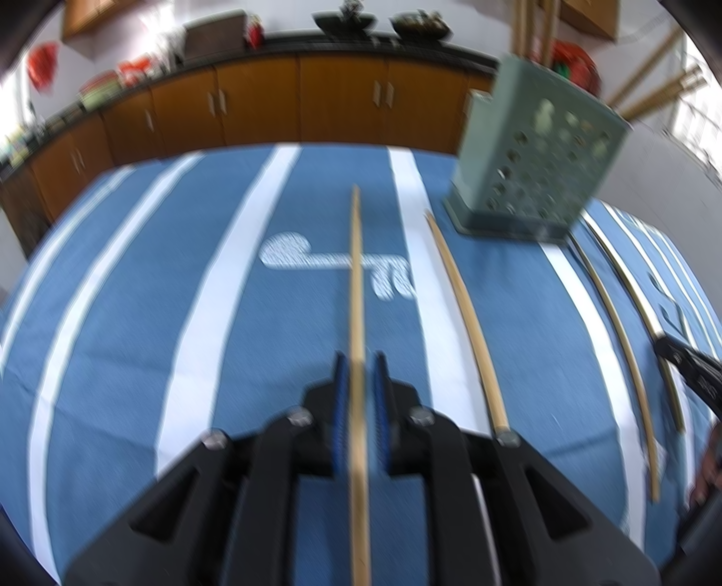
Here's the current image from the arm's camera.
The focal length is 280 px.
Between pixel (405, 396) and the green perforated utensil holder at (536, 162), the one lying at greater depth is the green perforated utensil holder at (536, 162).
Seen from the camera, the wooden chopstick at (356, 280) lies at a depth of 16.1 centimeters.
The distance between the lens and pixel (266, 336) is 13.7 centimeters.
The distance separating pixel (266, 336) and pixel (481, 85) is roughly 143.3 centimeters.
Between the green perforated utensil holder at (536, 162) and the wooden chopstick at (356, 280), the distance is 15.3 centimeters.
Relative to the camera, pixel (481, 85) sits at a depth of 95.3 centimeters.
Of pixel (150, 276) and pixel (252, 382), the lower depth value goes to pixel (252, 382).
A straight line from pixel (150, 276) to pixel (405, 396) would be 18.2 centimeters long.
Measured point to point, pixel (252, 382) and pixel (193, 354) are 3.8 centimeters apart.
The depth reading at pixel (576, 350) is 14.3 centimeters.
